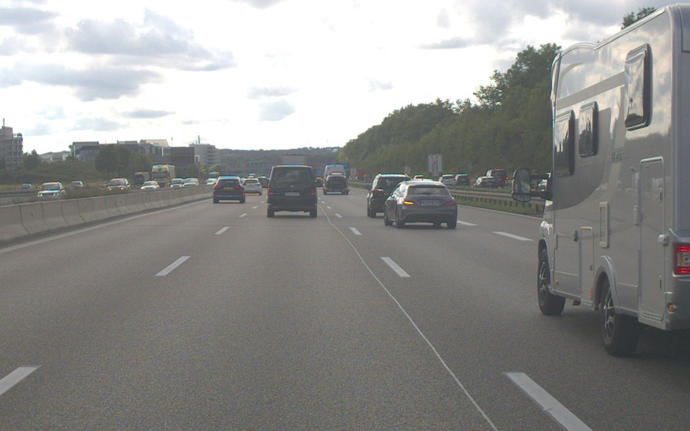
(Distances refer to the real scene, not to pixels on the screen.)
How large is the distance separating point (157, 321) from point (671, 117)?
6838 millimetres

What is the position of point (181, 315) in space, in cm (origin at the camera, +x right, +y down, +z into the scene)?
(-175, 107, 1716)

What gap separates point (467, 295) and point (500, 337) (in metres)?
5.37

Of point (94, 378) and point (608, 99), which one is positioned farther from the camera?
point (608, 99)

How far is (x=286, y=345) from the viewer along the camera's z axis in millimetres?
14201

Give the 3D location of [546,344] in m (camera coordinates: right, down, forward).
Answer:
(1.84, 1.17, 14.67)

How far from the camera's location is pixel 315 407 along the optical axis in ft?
34.3

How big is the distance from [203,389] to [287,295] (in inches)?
339

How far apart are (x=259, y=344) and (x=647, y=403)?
15.1 ft

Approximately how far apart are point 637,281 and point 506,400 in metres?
2.45

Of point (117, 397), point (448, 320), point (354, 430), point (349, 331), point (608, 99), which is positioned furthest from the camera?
point (448, 320)

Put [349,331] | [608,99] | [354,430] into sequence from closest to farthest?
[354,430]
[608,99]
[349,331]

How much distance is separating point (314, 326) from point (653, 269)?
464cm

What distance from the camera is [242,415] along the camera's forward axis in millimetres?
10148

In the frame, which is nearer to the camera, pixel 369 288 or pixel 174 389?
pixel 174 389

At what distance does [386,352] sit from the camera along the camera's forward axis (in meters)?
13.8

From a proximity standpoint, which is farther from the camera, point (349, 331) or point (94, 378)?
point (349, 331)

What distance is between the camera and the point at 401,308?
18329 mm

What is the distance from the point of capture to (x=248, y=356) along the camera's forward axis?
44.1 feet

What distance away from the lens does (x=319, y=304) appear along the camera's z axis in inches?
740

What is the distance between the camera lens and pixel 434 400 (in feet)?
35.7

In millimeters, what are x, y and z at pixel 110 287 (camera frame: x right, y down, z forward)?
(-3170, 963, 21536)

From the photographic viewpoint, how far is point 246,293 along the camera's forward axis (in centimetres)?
2050
